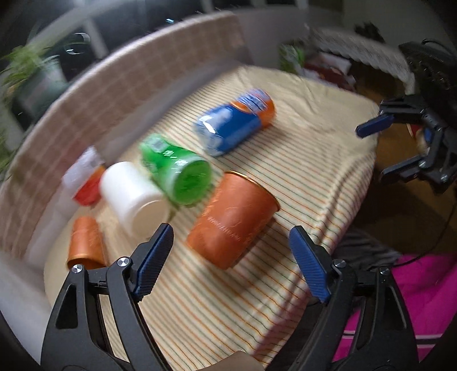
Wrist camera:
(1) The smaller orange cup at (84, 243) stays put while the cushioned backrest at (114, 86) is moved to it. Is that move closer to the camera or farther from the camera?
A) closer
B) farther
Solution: A
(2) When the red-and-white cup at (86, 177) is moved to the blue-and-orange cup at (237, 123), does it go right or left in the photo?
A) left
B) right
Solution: B
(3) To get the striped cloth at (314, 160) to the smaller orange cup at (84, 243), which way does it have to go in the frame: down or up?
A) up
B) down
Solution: B
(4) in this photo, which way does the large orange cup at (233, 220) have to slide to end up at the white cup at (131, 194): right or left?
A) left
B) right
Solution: A
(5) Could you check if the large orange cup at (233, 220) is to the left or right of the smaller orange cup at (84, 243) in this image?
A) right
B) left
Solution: A
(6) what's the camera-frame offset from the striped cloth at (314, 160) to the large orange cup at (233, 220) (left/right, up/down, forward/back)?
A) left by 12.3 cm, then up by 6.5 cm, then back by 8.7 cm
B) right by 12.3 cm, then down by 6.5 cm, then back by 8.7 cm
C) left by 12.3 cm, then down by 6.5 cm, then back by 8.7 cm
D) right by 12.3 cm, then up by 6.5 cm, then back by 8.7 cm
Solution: C
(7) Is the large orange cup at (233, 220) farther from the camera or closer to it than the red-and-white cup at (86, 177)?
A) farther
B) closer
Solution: B
